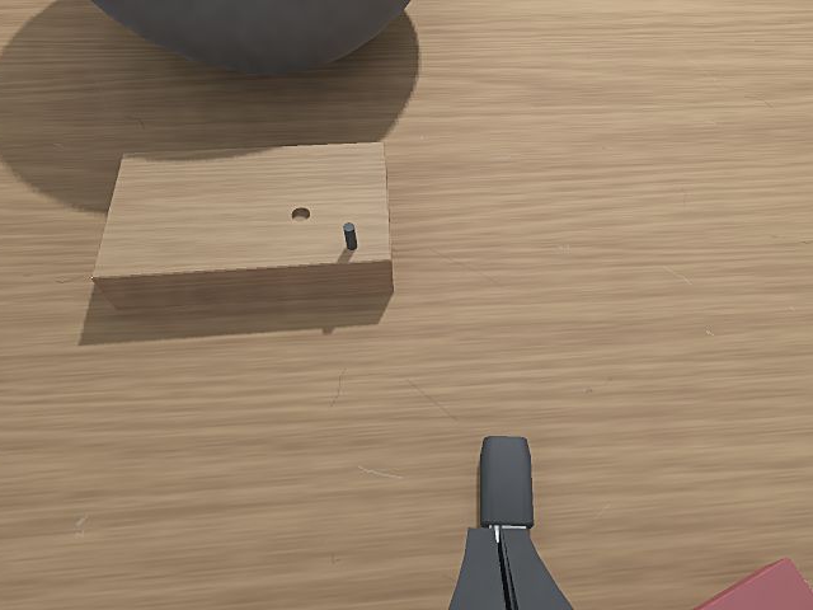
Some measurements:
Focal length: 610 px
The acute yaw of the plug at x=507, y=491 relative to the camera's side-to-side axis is 86°.
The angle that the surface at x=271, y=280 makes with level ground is 90°.
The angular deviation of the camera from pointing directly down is 32°.
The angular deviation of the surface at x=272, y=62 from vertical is 39°.
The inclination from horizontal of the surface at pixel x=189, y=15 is 78°.
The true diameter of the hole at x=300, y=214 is 0.007 metres.
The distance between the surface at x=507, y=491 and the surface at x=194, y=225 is 0.154 metres.
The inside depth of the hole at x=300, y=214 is 0.003 metres.
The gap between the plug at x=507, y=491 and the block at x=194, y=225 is 0.073 metres.
